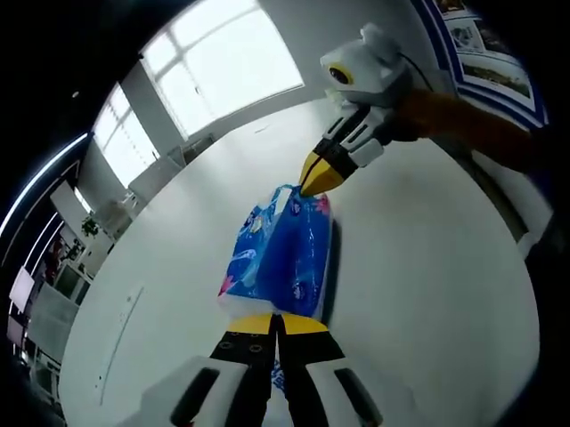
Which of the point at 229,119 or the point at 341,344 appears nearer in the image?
the point at 341,344

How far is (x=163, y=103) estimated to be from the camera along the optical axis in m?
1.776

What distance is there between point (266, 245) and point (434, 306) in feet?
0.501

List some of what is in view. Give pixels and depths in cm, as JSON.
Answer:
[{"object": "white bench", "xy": [427, 268], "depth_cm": 13.2}]

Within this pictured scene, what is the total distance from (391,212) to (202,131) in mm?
2562

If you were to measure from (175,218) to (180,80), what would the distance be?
7.793 ft

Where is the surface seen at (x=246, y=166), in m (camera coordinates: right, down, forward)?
(-0.103, -0.167, 0.509)

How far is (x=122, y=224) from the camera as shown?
174.9 centimetres

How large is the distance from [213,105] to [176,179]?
158.7cm

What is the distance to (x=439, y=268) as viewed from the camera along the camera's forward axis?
0.410ft

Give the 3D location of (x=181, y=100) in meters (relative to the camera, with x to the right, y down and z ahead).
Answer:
(-1.339, -1.651, 1.824)

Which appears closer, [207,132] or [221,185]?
[221,185]

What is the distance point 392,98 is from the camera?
0.392 feet

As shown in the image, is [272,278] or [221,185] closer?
[272,278]

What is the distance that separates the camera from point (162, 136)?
7.121 ft

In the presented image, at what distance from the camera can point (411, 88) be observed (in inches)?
4.53

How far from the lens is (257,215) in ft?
0.642

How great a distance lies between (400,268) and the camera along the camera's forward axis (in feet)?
0.479
